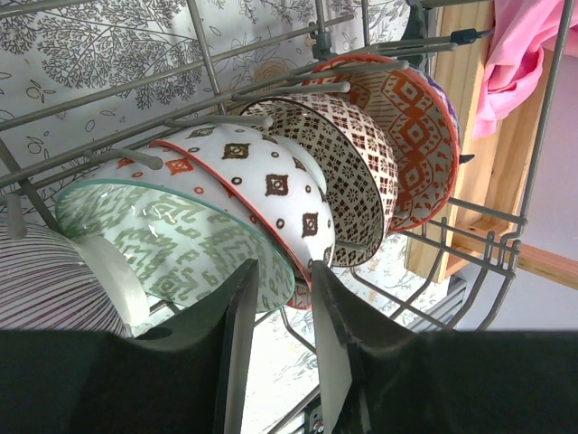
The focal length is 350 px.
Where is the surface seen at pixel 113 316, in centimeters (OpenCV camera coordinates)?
(-7.1, 3.8, 13.9)

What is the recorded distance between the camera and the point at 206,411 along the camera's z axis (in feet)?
0.209

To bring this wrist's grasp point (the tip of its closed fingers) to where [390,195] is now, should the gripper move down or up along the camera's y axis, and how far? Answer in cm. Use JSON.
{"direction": "up", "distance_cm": 3.2}

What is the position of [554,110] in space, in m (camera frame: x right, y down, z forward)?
(0.385, -0.162, 0.507)

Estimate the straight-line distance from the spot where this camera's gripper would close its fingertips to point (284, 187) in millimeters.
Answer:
33

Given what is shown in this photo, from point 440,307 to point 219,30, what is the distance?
1.932ft

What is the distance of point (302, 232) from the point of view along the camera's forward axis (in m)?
0.146

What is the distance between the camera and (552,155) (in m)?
0.520

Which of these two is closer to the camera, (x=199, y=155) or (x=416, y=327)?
(x=199, y=155)

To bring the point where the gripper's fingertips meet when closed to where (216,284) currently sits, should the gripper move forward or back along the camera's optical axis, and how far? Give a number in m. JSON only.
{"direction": "forward", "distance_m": 0.073}

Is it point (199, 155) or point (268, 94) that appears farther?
point (268, 94)

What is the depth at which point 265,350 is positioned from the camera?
362 millimetres

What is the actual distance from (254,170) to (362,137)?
0.193ft

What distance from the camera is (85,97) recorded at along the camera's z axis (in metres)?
0.195

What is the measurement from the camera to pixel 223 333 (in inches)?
3.04

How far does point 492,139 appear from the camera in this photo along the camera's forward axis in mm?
535

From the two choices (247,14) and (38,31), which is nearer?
(38,31)

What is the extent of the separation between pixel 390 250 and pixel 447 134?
26.0 cm

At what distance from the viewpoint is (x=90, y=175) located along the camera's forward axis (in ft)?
0.467

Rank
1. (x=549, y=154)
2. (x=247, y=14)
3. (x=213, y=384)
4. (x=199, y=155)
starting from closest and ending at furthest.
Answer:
(x=213, y=384)
(x=199, y=155)
(x=247, y=14)
(x=549, y=154)

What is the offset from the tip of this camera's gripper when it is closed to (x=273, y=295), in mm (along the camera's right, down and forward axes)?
(-6, 22, 44)

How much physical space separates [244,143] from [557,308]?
0.645 m

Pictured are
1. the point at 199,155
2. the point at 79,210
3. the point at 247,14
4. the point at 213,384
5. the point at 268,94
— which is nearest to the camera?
the point at 213,384

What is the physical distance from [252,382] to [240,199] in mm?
290

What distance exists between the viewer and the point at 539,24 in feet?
1.039

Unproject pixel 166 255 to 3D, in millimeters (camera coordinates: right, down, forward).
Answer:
(-79, 21, 222)

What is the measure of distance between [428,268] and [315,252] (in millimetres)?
366
